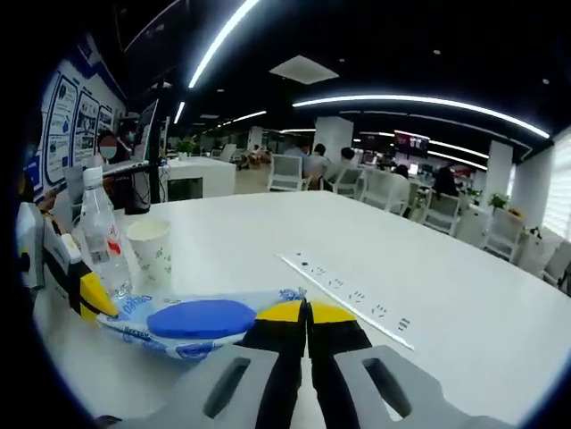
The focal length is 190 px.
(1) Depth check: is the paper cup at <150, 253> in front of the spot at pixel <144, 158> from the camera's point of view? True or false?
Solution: true
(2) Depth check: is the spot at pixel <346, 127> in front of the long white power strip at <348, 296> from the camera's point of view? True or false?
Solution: false
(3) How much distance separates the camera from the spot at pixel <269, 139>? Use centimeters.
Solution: 459 cm
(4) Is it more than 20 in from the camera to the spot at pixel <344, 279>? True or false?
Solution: false
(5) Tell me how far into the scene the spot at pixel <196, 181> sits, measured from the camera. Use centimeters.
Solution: 185 cm
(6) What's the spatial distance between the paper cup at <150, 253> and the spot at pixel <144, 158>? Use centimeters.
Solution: 58 cm
